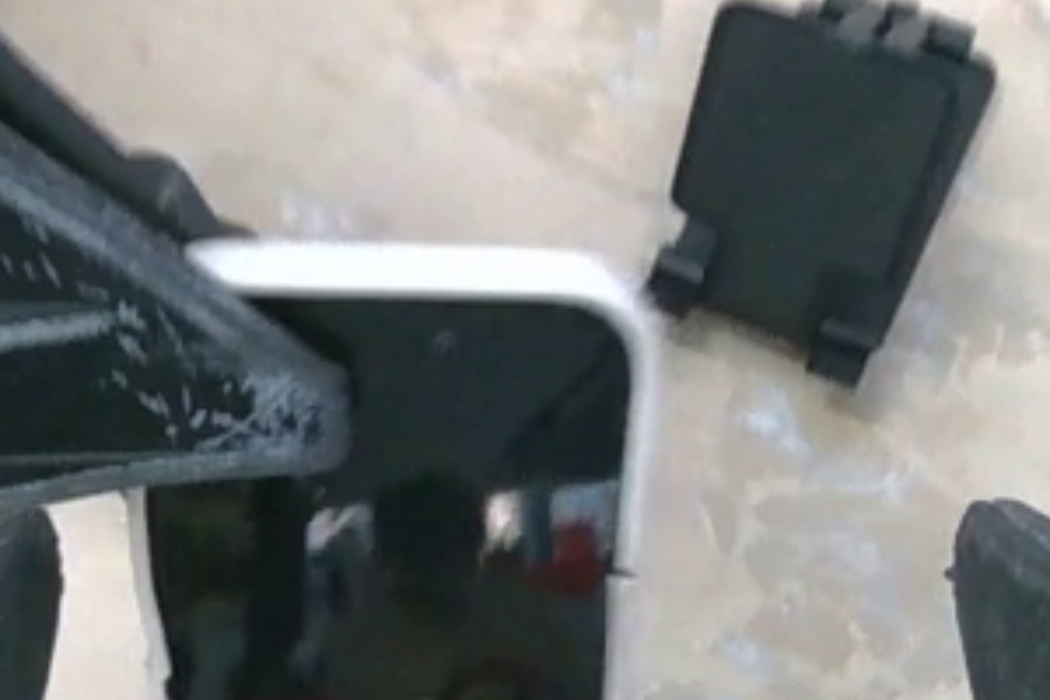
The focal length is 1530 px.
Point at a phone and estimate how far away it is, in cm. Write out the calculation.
Pixel: (386, 600)
Edges: (148, 611), (626, 651)
Span in the image = √((626 − 148)² + (651 − 611)²) = 480 px
Physical span ≈ 7.3 cm
Distance from the camera = focal length × physical span / span in the image = 1530 × 7.3 / 480 = 23.3 cm
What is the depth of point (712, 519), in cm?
44.1
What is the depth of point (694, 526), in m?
0.440
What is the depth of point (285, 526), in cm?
22.6
